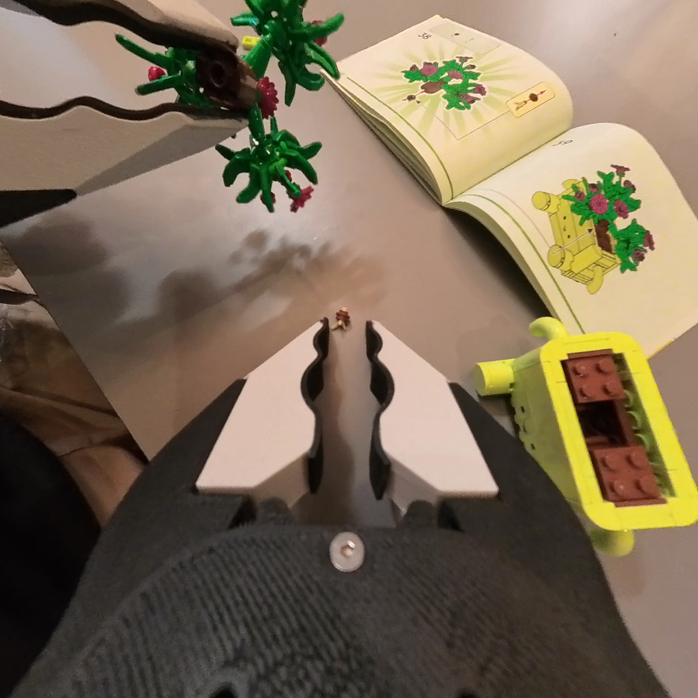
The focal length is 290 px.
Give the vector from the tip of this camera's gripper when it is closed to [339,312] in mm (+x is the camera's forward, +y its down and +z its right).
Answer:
(3, -5, -5)

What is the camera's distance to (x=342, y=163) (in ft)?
0.608

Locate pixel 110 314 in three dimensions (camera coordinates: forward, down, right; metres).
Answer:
(0.159, -0.019, -0.129)

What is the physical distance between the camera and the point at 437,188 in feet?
0.558

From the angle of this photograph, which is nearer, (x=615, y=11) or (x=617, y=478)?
(x=617, y=478)

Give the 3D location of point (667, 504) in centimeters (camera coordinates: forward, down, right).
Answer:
(9.4, 5.0, 10.2)

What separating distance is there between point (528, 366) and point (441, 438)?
69 millimetres

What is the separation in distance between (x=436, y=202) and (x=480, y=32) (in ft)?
0.450

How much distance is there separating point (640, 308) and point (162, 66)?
241 mm

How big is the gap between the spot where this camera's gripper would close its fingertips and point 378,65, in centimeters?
18.7

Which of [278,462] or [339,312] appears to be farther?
[339,312]

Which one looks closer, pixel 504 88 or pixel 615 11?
pixel 504 88

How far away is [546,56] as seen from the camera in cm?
20.9

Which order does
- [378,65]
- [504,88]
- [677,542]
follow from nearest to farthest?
1. [677,542]
2. [504,88]
3. [378,65]

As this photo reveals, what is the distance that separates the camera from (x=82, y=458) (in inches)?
7.40

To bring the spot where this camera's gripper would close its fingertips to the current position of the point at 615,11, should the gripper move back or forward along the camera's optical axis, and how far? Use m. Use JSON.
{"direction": "forward", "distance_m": 0.069}

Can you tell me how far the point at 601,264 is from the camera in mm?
151

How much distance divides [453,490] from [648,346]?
0.162 meters

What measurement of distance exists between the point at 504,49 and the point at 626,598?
30.8cm

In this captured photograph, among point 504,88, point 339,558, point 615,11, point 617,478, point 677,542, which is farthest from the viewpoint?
point 615,11

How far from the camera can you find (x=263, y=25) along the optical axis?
0.342 ft

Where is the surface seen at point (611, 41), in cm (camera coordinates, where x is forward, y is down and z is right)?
(21.3, -22.4, 19.1)

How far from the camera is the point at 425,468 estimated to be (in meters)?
0.068

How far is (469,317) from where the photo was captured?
158mm

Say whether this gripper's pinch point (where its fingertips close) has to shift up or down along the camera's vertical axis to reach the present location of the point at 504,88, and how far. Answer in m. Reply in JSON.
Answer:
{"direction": "up", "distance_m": 0.144}

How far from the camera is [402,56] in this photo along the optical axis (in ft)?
0.659

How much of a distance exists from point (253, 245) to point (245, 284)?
25 millimetres
